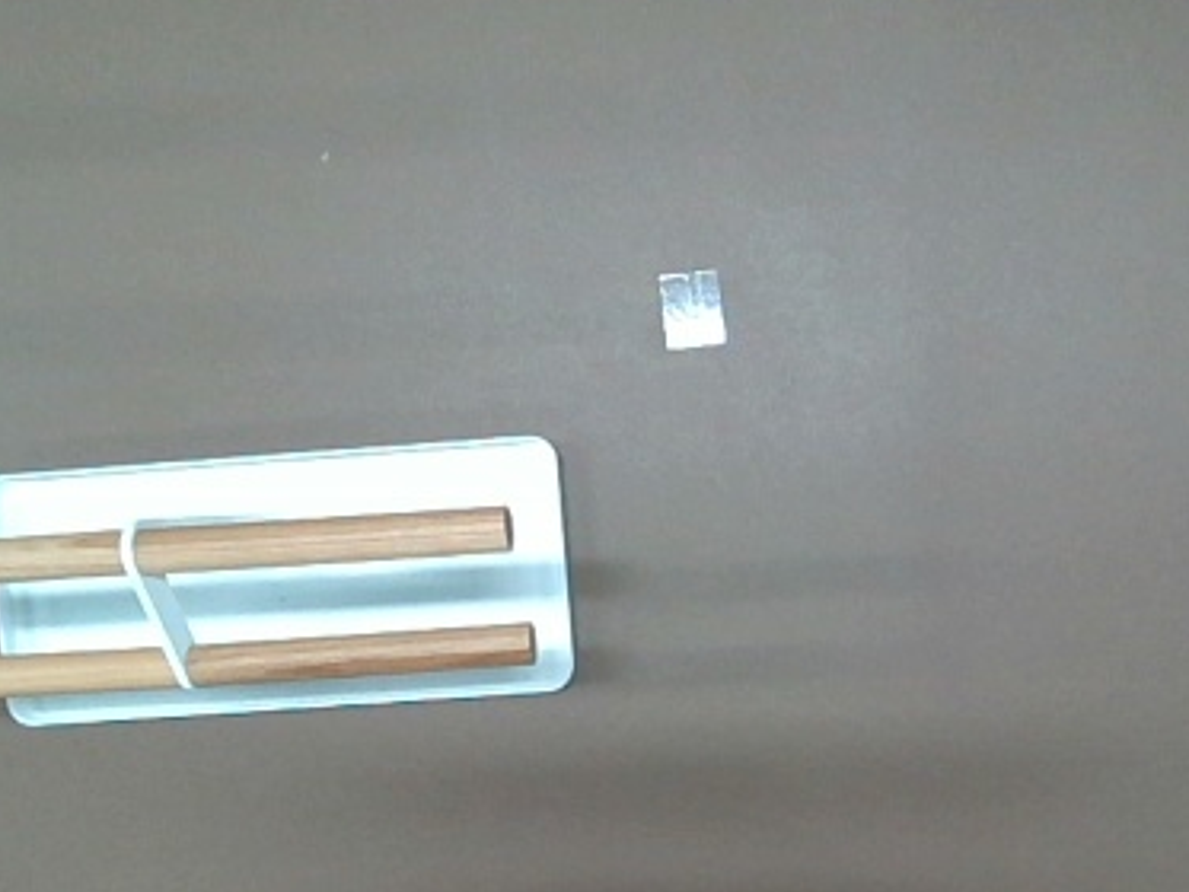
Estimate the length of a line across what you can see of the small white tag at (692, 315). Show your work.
True span: about 3.2 cm
Edge pixels: (687, 270), (696, 350)
Span in the image = sqrt((696 - 687)^2 + (350 - 270)^2) = 81 px
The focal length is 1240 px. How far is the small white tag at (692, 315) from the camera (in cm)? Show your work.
Distance = focal length * true span / span in the image = 1240 * 3.2 / 81 = 49.0 cm
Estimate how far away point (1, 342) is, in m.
0.51
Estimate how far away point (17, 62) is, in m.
0.50
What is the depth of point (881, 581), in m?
0.52
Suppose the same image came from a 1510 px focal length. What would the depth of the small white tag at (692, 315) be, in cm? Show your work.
Distance = focal length * true span / span in the image = 1510 * 3.2 / 81 = 59.7 cm
